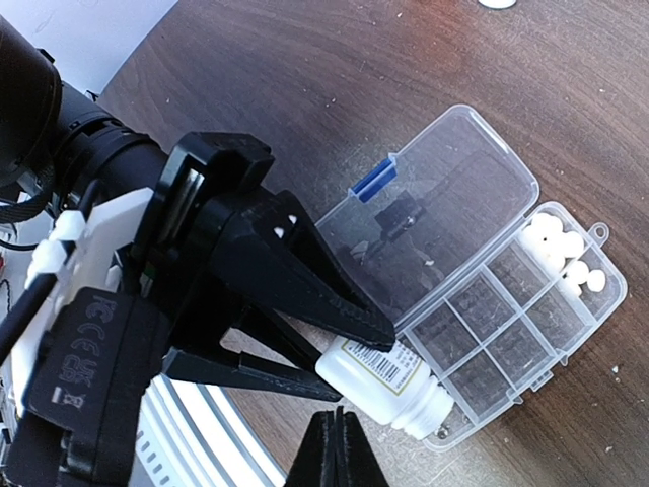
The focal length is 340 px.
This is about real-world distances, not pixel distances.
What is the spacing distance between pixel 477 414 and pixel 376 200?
132 mm

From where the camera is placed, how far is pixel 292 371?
0.444 ft

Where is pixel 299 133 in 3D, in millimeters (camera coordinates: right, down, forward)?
(-21, -76, 236)

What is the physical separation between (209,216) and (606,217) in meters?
0.193

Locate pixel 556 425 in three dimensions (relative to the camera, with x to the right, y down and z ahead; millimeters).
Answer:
(117, 95, 133)

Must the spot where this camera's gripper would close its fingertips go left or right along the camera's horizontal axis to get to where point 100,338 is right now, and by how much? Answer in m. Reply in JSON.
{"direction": "left", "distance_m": 0.047}

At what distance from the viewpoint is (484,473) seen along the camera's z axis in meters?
0.141

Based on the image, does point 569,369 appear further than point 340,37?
No

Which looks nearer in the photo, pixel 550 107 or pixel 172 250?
pixel 172 250

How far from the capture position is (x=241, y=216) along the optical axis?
10.0 centimetres

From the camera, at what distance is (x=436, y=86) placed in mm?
203

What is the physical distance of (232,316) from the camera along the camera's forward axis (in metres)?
0.145

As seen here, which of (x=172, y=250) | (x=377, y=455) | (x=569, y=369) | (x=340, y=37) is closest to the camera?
(x=172, y=250)

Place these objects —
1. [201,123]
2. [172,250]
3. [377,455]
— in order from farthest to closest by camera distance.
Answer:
[201,123] > [377,455] > [172,250]

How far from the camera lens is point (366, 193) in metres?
0.180

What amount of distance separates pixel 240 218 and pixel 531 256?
141 millimetres

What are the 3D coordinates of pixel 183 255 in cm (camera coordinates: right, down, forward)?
(-4.7, 0.5, 10.3)

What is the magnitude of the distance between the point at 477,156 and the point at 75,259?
0.193 metres

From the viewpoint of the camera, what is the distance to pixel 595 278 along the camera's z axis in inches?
5.41

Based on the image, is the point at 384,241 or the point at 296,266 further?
the point at 384,241

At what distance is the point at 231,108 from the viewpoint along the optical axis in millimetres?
272

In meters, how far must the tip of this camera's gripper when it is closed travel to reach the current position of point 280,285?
0.047

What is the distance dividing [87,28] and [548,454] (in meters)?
0.701

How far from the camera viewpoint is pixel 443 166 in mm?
189

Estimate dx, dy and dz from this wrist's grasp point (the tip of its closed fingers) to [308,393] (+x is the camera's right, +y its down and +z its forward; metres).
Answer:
(-0.010, 0.010, 0.043)

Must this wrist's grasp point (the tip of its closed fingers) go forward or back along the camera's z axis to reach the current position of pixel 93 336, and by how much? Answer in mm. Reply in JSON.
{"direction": "back", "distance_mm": 37}
